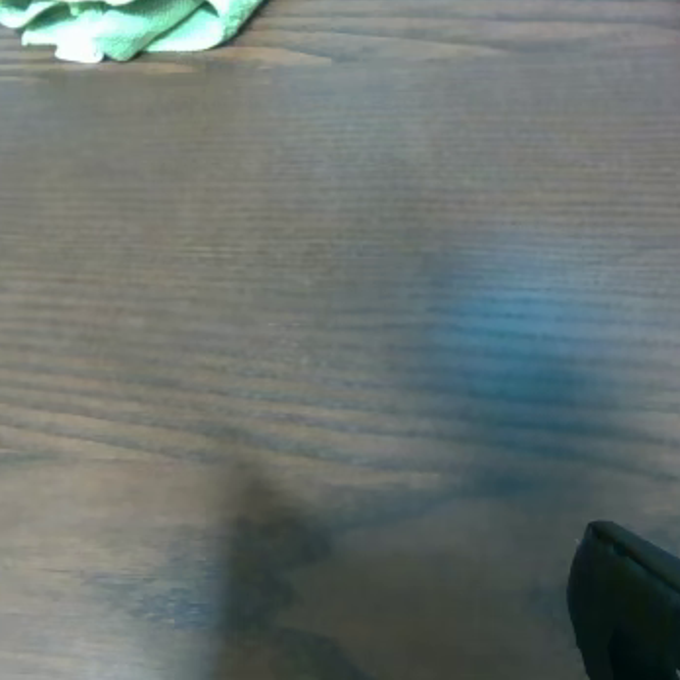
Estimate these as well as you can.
- If the picture stays fixed, which way must the frame move to put the green cloth near (x=114, y=16) in the centre, right or left?
- left
- Moving sideways, through which edge could the green cloth near (x=114, y=16) leave the frame only after the longer trip: right or left?
- right
